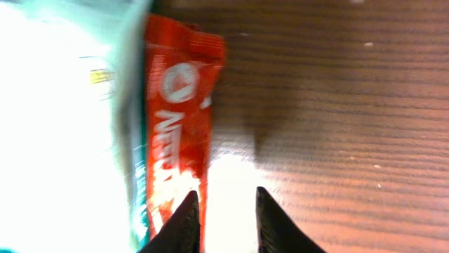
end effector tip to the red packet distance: 6.4 cm
